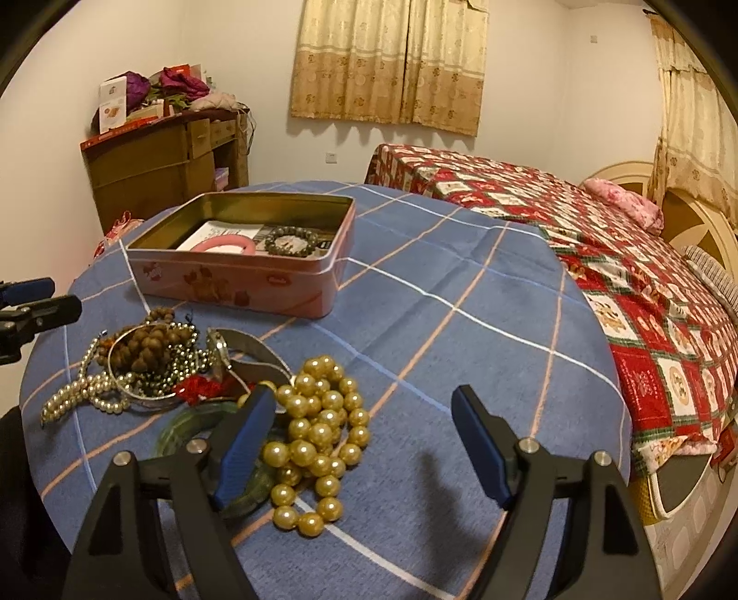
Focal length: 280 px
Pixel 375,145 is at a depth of 201 cm.
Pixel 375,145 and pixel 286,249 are 218 cm apart.
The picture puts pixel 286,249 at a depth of 29 cm.
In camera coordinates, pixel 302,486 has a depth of 11 cm.
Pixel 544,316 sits 22 cm from the camera.
